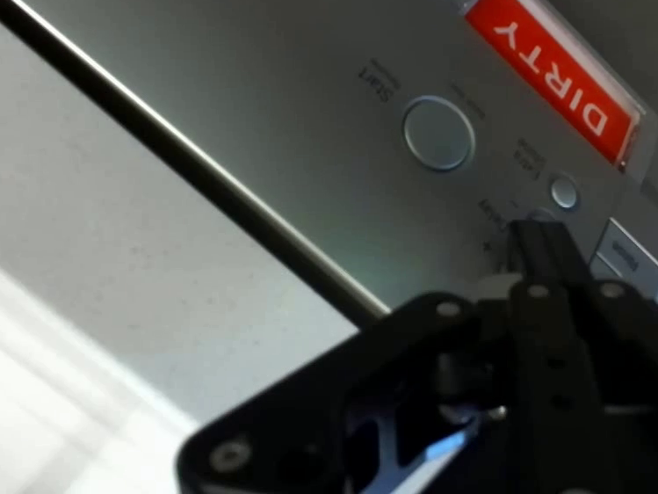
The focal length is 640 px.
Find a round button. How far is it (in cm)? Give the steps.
Position in the image: (435, 126)
Endpoints: (410, 106), (464, 160)
Size in the image = √((464 − 410)² + (160 − 106)²) = 76 px
Actual size ≈ 2.1 cm
Depth = focal length × actual size ÷ size in the image = 640 × 2.1 ÷ 76 = 17.7 cm
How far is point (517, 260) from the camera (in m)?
0.151
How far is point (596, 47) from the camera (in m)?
0.887
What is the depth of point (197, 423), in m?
0.125
